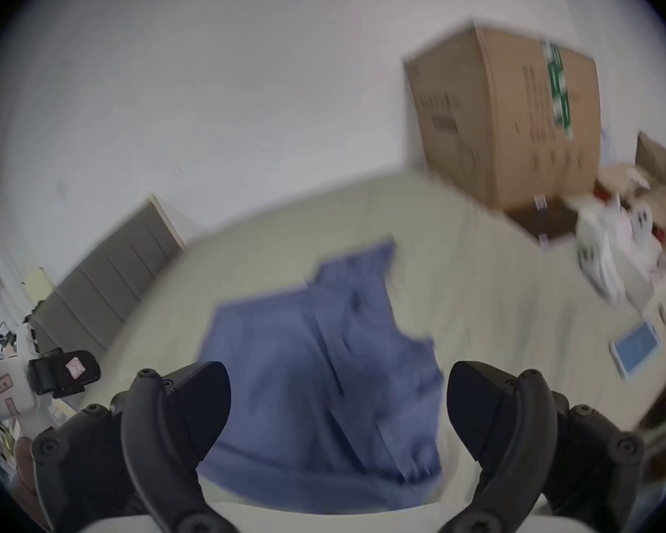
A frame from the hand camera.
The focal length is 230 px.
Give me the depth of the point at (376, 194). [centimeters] roughly 80.2 cm
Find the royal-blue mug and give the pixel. not in view
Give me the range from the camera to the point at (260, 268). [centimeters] roughly 65.5 cm
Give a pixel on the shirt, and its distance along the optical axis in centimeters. (318, 371), 34.7 cm
